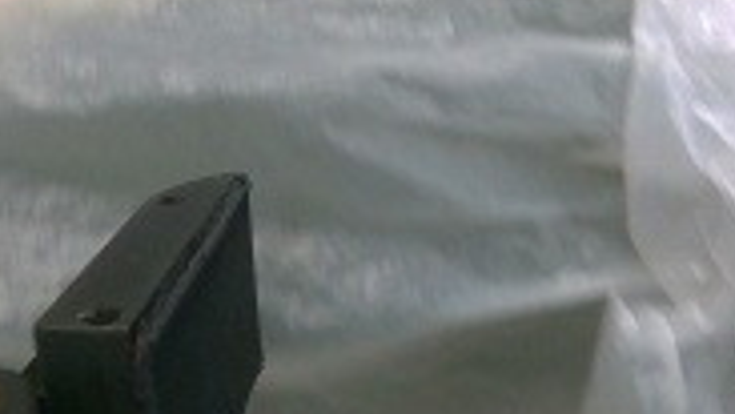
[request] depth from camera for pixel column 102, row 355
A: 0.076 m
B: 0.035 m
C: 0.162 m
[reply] A: 0.076 m
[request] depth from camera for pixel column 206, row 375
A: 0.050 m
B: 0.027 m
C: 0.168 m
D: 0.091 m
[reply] D: 0.091 m
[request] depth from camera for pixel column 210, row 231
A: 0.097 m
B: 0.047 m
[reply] A: 0.097 m
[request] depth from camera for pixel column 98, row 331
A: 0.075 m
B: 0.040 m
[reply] A: 0.075 m
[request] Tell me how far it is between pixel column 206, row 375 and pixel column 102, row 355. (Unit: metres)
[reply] 0.017 m
